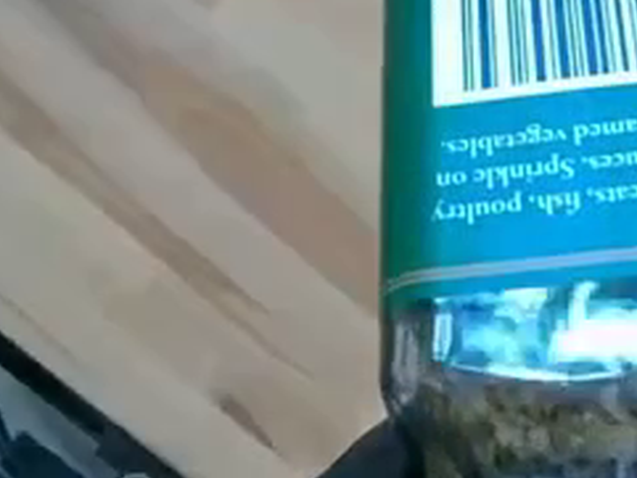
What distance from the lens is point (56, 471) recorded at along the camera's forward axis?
1.186 feet

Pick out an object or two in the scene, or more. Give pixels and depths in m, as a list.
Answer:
- spice jar (603, 128): 0.077 m

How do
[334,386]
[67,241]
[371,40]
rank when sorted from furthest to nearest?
[67,241] > [334,386] > [371,40]

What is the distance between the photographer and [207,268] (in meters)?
0.294

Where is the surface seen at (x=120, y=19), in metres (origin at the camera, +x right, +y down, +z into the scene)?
(-0.052, -0.060, 0.261)

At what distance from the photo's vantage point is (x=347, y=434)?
30.0 centimetres

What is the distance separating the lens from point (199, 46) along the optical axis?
0.820 feet

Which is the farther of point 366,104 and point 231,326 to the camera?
point 231,326

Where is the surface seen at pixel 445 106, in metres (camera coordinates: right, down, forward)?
(0.012, -0.013, 0.084)

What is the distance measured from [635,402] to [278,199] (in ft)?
0.650

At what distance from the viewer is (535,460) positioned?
0.234 feet

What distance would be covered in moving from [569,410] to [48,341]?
0.318 m

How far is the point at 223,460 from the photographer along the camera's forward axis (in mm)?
346

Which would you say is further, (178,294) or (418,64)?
(178,294)

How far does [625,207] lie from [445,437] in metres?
0.027

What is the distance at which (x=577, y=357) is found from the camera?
0.235 ft

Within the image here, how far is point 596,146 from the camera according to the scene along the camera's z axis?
0.077 metres

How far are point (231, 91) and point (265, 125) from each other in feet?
0.042
